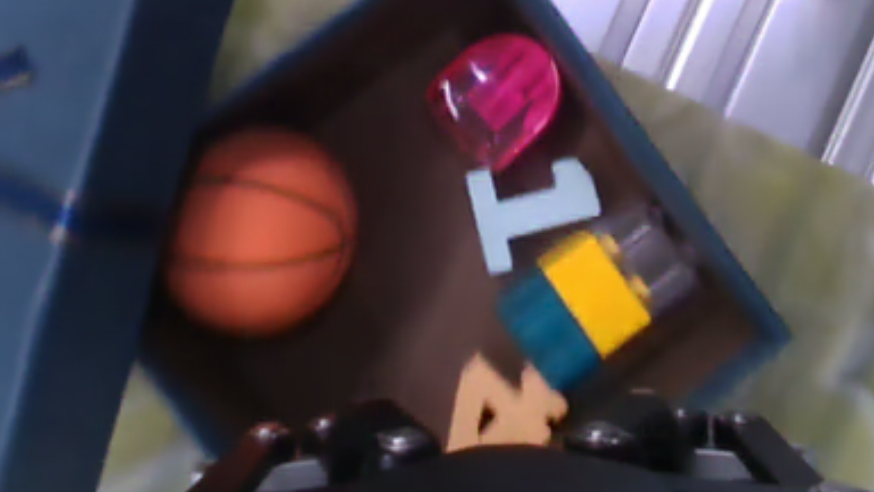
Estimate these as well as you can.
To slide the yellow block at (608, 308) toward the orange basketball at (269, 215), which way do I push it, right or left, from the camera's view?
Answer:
Left
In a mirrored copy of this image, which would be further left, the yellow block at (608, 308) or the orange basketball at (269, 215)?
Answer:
The yellow block
